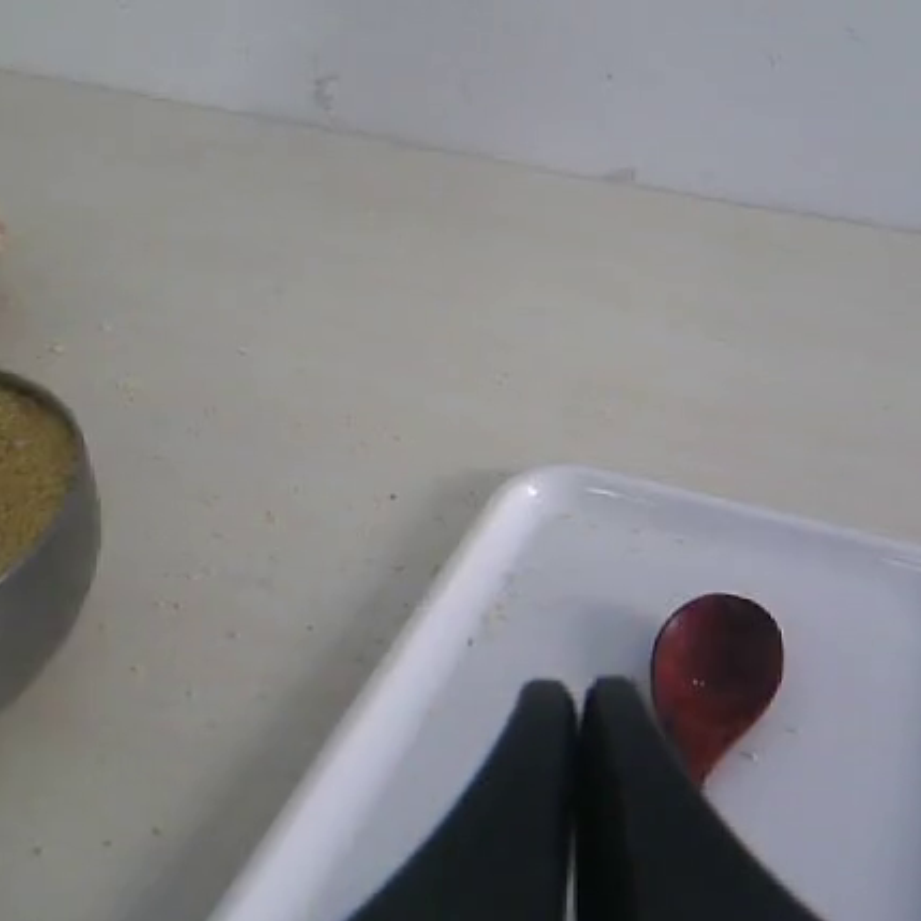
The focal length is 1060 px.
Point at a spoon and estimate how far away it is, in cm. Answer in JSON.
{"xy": [718, 649], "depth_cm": 34.1}
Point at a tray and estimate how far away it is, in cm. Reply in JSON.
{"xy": [876, 788], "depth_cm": 31.3}
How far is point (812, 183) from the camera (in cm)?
64.6
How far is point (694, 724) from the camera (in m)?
0.319
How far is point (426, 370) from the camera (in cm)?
49.8
